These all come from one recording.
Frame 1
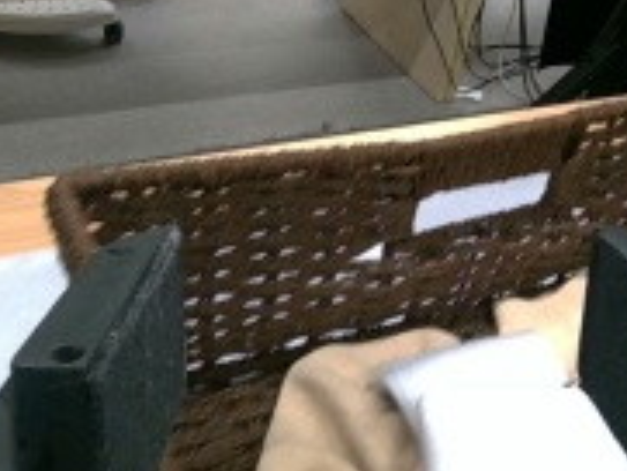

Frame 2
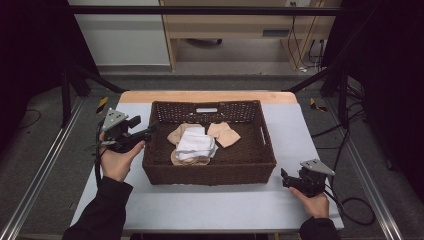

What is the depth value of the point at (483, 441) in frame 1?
about 27.0 cm
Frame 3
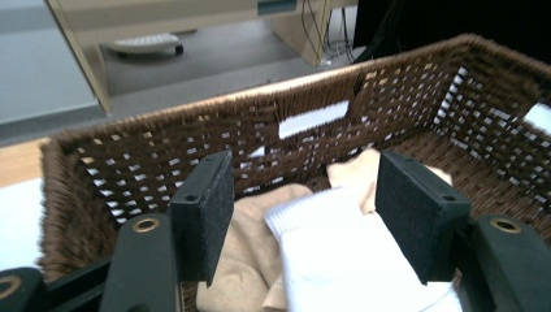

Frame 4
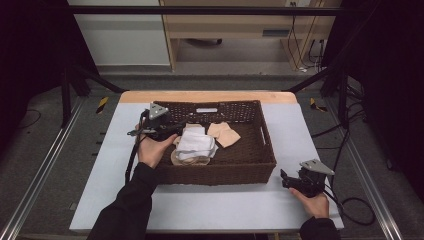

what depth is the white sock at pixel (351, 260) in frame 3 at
about 18.9 cm
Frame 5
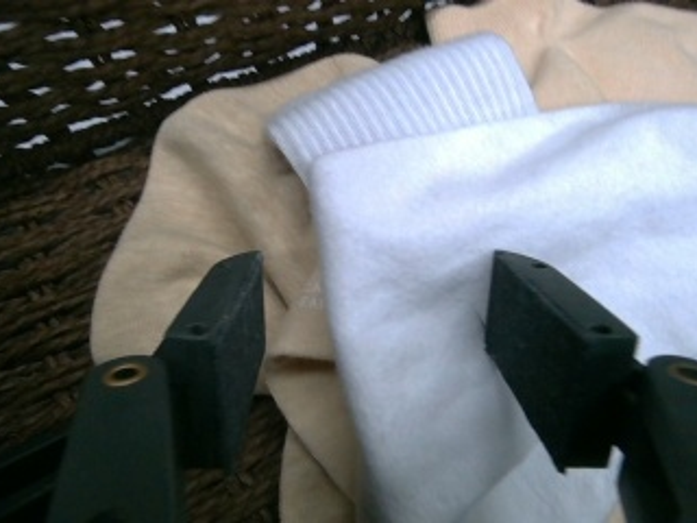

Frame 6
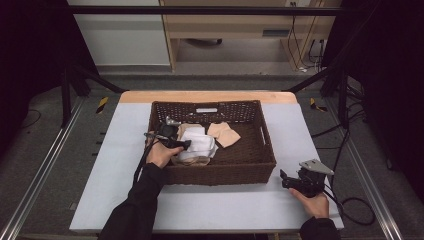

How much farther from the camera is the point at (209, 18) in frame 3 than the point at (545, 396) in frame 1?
100.0 cm
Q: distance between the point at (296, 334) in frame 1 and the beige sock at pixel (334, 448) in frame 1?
about 5.9 cm
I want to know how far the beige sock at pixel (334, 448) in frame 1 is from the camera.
about 30.7 cm
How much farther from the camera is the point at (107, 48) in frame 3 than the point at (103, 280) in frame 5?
166.8 cm
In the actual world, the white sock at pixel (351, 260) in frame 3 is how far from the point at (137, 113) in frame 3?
about 140.1 cm
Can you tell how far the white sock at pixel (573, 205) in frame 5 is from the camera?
about 10.7 cm
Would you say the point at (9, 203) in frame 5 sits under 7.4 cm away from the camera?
no
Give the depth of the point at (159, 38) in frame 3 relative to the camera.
about 165.9 cm
